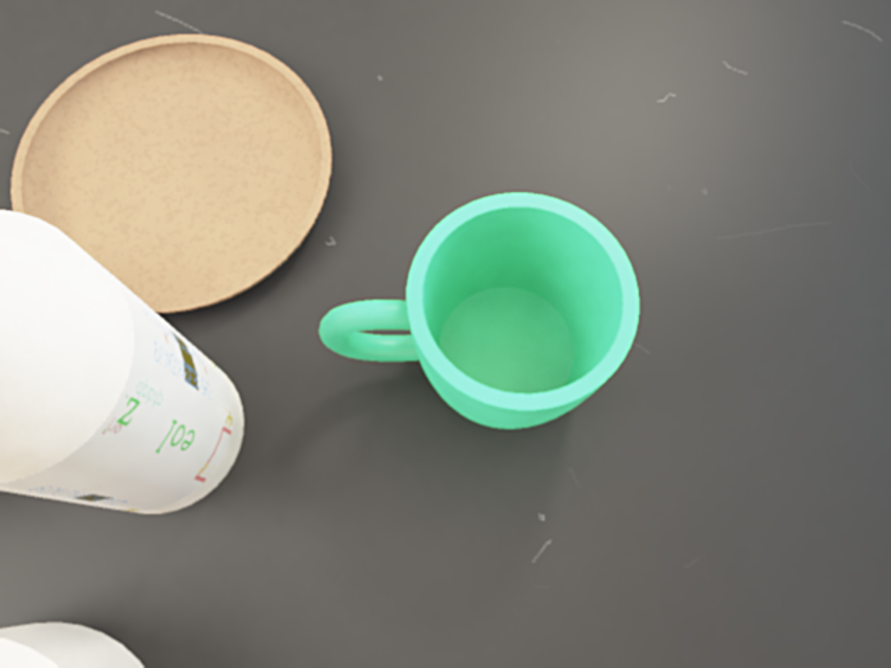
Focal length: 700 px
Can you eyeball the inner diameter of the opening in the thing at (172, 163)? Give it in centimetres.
13.1
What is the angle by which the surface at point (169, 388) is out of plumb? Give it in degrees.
0
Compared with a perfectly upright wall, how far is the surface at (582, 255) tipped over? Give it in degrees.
2
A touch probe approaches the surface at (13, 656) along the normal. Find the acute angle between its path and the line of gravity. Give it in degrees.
0
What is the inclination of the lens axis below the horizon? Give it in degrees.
72
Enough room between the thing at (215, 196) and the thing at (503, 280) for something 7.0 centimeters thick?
No.
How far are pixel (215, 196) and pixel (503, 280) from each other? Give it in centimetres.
13.5
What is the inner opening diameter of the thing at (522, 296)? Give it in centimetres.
6.6
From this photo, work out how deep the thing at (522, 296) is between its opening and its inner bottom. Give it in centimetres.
6.1
